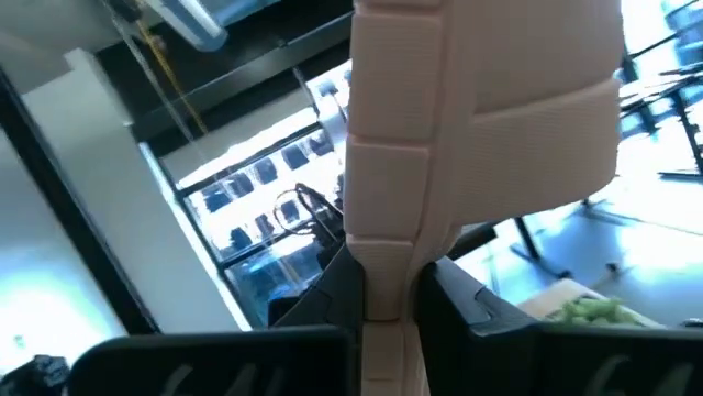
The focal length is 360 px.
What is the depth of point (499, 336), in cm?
5.0
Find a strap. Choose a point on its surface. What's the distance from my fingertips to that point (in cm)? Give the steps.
Where the fingertips would meet: at (392, 259), depth ~ 10.9 cm
Strap: at (538, 136), depth ~ 8.2 cm
Forward = object depth - fingertip depth = 8.2 - 10.9 = -2.7 cm
Right of the fingertips ~ 3.1 cm
Down from the fingertips ~ -3.3 cm
Straight-line distance = sqrt(forward**2 + right**2 + down**2) = sqrt((-2.7)**2 + 3.1**2 + (-3.3)**2) = 5.3 cm
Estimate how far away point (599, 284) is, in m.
2.08
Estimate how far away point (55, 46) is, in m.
3.01
